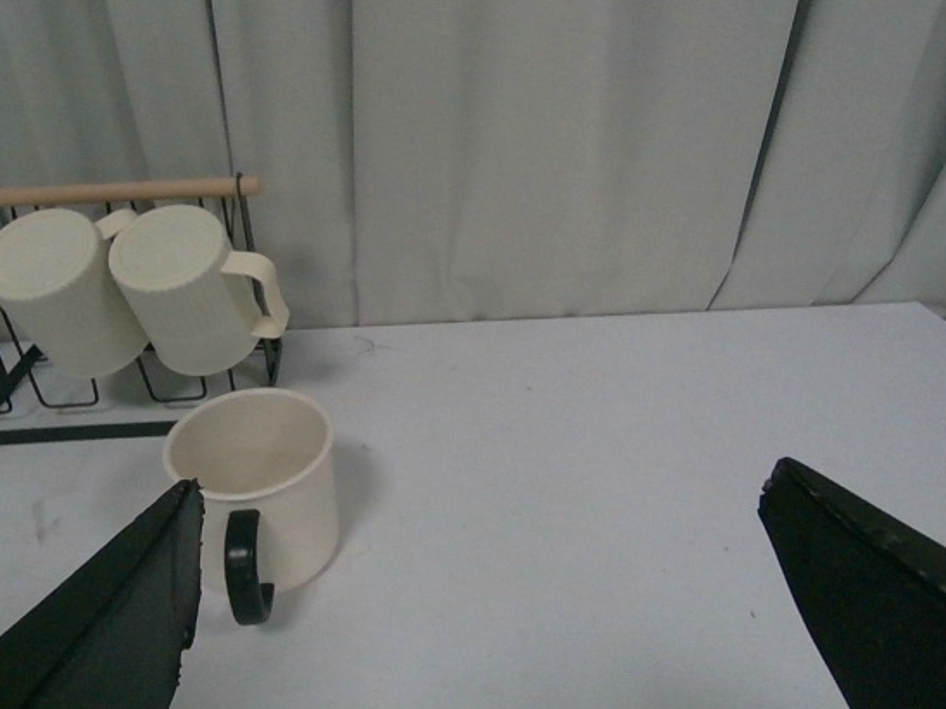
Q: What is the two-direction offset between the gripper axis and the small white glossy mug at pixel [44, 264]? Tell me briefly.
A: Go 9.0 inches to the left and 4.2 inches down.
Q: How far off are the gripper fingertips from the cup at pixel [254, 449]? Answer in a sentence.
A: The straight-line distance between the gripper tips and the cup at pixel [254, 449] is 14.1 inches.
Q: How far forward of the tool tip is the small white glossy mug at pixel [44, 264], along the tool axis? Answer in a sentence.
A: The approach depth from the fingertips to the small white glossy mug at pixel [44, 264] is about 12.2 inches.
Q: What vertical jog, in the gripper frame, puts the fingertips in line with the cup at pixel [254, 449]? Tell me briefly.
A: Move 8.6 inches down.
